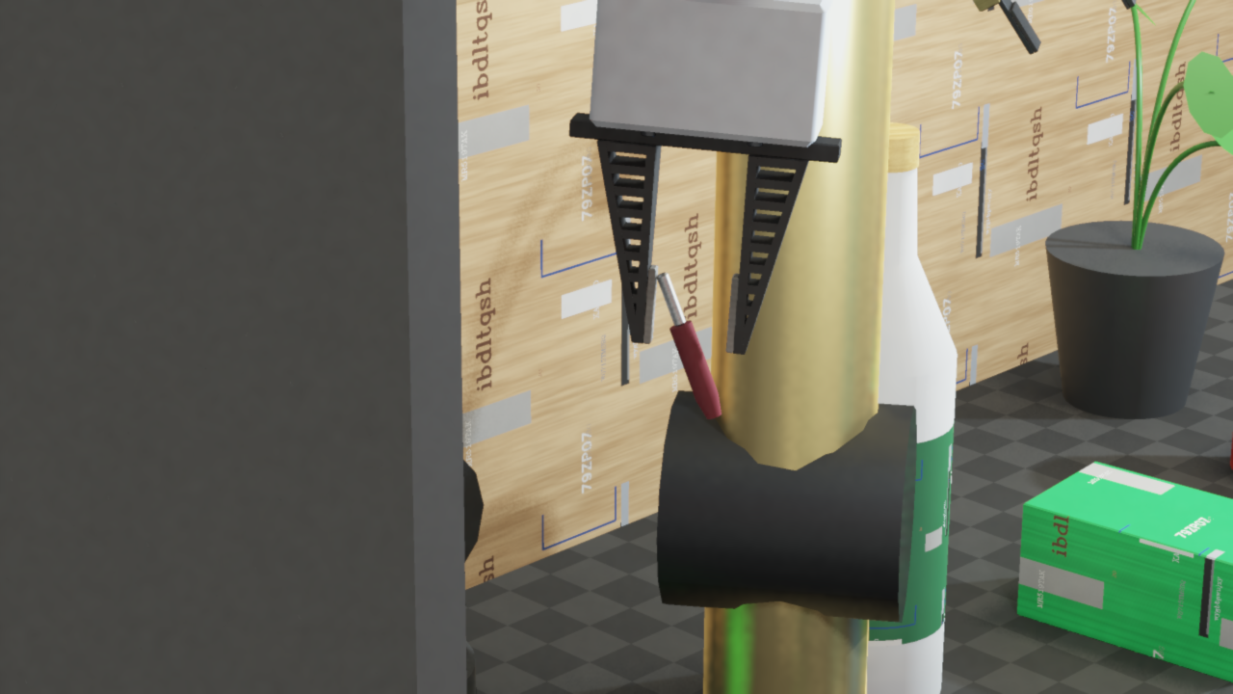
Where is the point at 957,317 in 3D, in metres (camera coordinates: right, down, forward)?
(0.286, -0.025, 2.461)

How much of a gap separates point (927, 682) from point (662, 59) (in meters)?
0.666

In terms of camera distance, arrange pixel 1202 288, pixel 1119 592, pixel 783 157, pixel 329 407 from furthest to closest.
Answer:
1. pixel 1202 288
2. pixel 1119 592
3. pixel 783 157
4. pixel 329 407

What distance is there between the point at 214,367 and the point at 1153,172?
1.824m

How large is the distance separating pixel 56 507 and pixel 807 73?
299 mm

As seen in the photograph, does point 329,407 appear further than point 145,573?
No

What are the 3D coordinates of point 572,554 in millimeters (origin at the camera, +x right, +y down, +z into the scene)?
(-25, 120, 1691)

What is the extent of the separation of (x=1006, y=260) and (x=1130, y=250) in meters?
0.601

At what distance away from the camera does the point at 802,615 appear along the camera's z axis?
4.307 feet

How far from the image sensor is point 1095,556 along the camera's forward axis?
157.3 centimetres

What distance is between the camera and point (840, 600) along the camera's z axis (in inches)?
51.20

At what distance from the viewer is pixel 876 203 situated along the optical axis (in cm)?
127.3

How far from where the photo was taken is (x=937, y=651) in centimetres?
151.3

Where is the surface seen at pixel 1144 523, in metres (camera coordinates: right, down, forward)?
(0.283, 0.095, 1.568)

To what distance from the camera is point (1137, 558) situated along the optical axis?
155.7 cm

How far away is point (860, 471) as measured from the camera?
128.5 centimetres

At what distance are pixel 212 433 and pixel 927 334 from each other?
59.9 cm

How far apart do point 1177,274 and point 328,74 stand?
110.2 cm

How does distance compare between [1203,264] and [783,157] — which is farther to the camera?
[1203,264]

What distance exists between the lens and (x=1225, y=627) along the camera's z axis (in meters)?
1.534

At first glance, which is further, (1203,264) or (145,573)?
(1203,264)

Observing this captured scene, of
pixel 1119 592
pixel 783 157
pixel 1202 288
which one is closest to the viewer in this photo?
pixel 783 157

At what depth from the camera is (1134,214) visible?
74.41 inches
